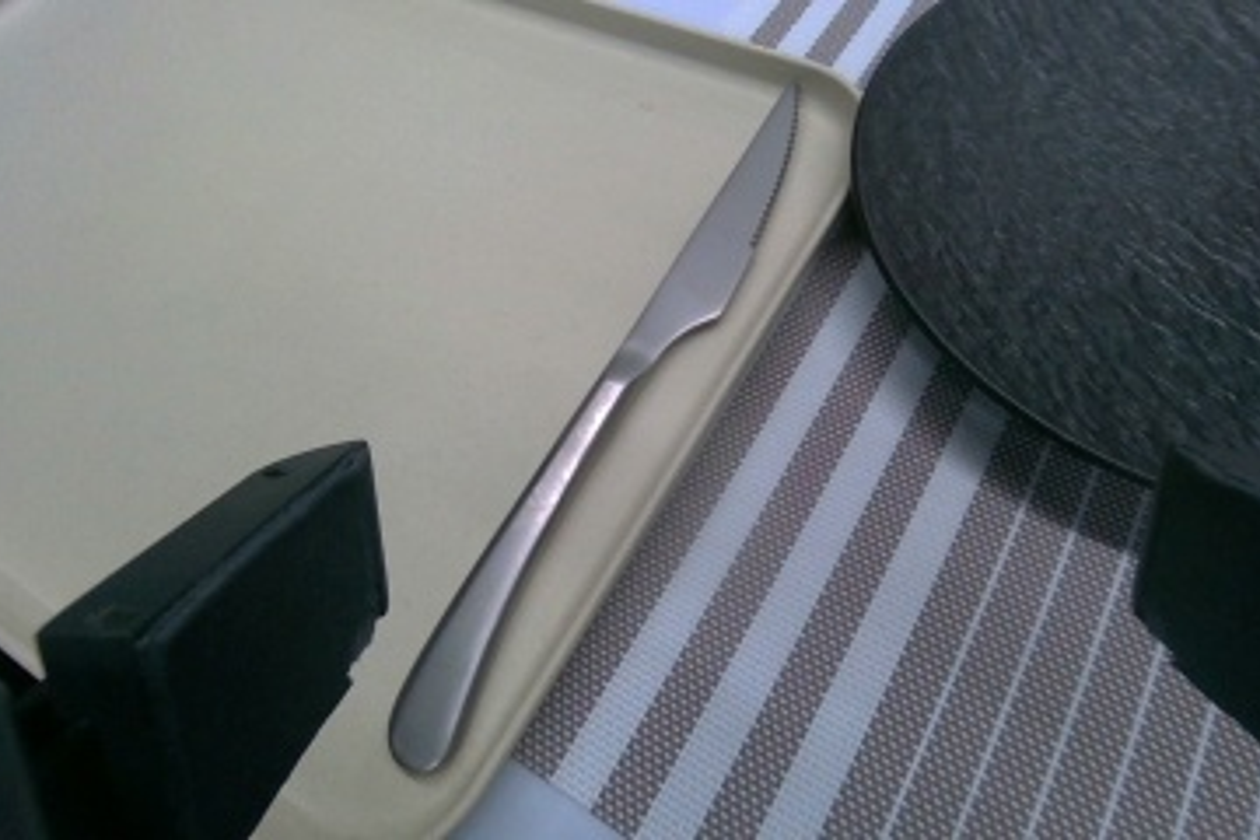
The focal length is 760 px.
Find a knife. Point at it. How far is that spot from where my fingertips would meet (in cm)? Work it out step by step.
Where the fingertips would meet: pixel (744, 463), depth ≈ 11.2 cm
Knife: pixel (621, 383), depth ≈ 21.8 cm
Forward = object depth − fingertip depth = 21.8 − 11.2 = 10.6 cm
Right of the fingertips ≈ -2.7 cm
Down from the fingertips ≈ -1.7 cm
Total distance = √(forward² + right² + down²) = √(10.6² + (-2.7)² + (-1.7)²) = 11.1 cm
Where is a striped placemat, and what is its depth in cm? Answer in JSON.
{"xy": [820, 614], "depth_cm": 18.6}
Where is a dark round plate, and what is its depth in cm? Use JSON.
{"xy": [1153, 194], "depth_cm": 22.3}
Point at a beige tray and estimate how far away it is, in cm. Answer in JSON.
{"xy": [208, 264], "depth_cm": 25.5}
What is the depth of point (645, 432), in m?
0.213
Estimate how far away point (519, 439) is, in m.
0.216
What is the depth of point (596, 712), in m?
0.180
